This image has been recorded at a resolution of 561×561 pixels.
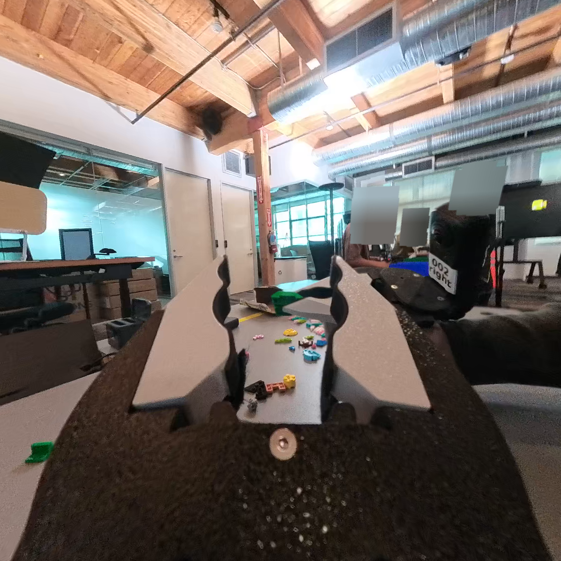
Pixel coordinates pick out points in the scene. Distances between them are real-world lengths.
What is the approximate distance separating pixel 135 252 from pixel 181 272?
81.3 cm

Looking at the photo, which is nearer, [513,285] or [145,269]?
[145,269]

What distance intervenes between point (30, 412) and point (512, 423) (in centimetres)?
51.8

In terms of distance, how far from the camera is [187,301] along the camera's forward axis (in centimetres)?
9.5

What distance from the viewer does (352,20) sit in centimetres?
267.6

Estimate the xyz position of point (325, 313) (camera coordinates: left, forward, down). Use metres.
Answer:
(-0.042, 0.215, 0.030)

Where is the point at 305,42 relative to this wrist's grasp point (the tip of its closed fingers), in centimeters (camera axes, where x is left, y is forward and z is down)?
(-27.1, 237.0, -253.1)

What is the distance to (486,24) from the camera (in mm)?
1880

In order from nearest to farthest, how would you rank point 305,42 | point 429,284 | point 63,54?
point 429,284
point 305,42
point 63,54

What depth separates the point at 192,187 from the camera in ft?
14.47

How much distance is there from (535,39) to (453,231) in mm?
5265

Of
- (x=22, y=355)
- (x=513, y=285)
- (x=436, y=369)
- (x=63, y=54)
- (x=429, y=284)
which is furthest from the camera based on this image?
(x=513, y=285)

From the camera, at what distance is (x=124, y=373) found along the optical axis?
6.7cm

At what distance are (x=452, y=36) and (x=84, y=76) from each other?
408.0 centimetres

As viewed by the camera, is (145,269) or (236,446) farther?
(145,269)

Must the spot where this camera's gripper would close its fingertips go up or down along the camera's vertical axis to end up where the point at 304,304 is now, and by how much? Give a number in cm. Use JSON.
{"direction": "down", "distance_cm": 3.8}

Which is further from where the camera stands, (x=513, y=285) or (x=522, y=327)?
(x=513, y=285)

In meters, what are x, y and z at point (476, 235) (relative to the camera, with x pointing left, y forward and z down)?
(-0.157, 0.188, -0.036)

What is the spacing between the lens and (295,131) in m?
4.68

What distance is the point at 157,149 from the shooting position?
3822 millimetres

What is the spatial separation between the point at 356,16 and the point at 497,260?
3.43 m

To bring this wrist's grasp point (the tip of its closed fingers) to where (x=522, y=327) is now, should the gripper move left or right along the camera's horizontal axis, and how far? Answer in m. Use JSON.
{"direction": "right", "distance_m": 0.244}

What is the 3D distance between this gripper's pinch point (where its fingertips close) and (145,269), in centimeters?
422.7

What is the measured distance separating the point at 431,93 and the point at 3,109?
5.90 m

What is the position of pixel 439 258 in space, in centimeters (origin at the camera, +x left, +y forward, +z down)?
(-15.3, 22.7, -2.1)

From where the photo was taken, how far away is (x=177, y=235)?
13.750ft

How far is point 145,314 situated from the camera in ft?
1.60
